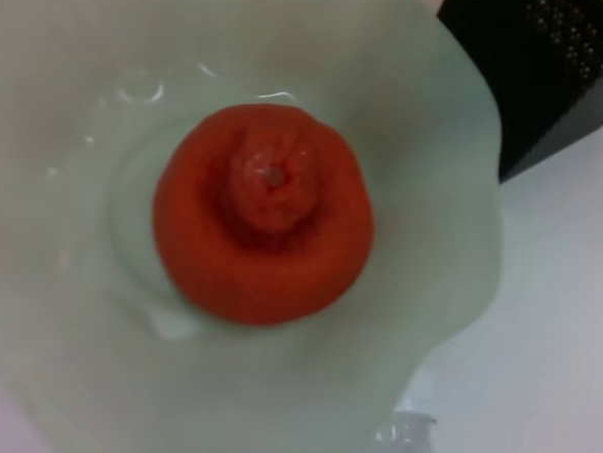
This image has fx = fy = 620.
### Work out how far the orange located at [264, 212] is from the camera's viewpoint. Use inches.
Approximately 8.4 inches.

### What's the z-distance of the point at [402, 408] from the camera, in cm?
Approximately 25.4 centimeters.

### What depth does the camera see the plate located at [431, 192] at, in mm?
Approximately 250 millimeters.

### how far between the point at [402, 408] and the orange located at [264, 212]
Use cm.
Approximately 10.3 centimeters.

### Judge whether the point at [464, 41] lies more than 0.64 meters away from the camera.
No.

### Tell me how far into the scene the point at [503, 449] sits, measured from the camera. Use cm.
Approximately 25.2 centimeters.

